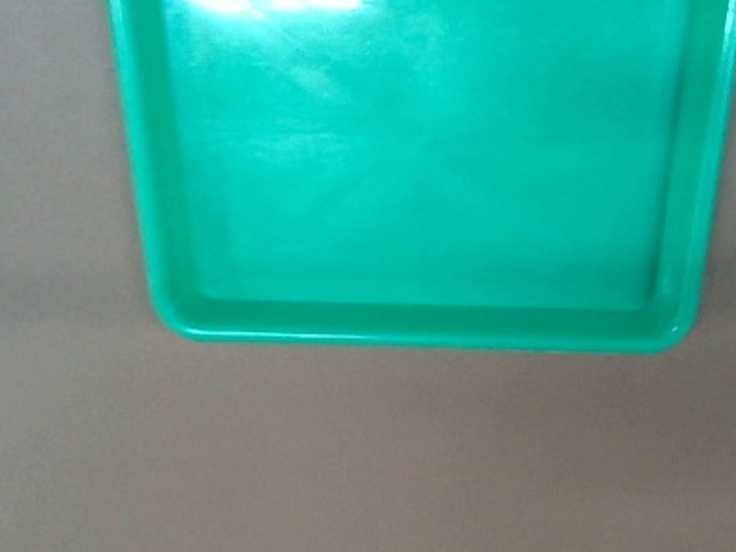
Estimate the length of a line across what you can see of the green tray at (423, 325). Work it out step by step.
Actual span ≈ 33.7 cm
Edges: (124, 124), (727, 124)
Apparent span = 727 - 124 = 603 px
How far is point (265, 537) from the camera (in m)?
0.548
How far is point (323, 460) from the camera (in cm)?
52.2
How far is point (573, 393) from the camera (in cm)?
50.1
